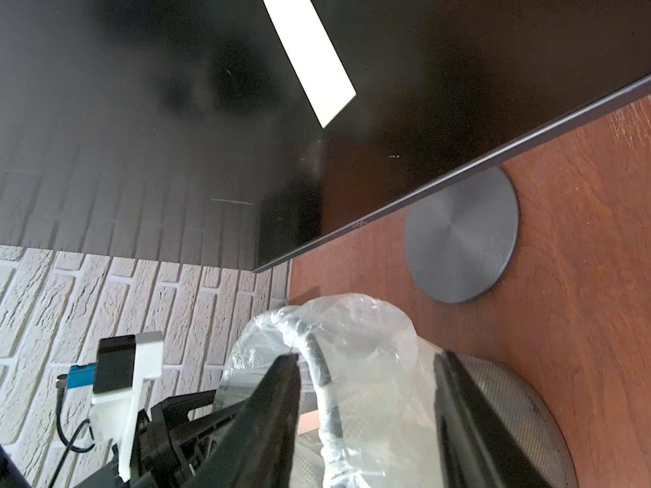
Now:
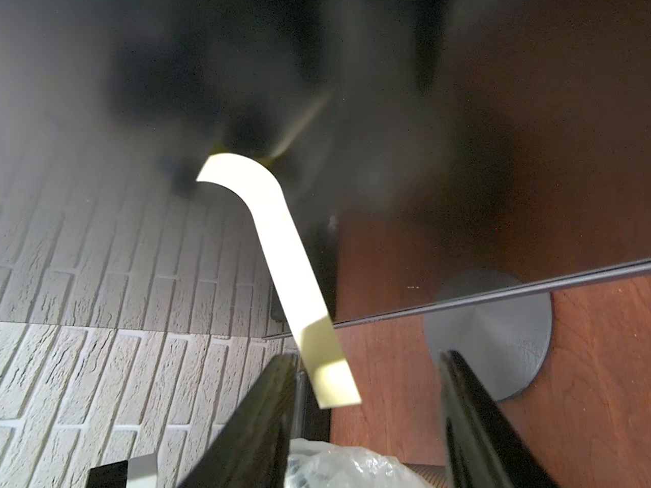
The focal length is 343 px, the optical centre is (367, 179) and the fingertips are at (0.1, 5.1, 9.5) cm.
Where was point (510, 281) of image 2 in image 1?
[471, 160]
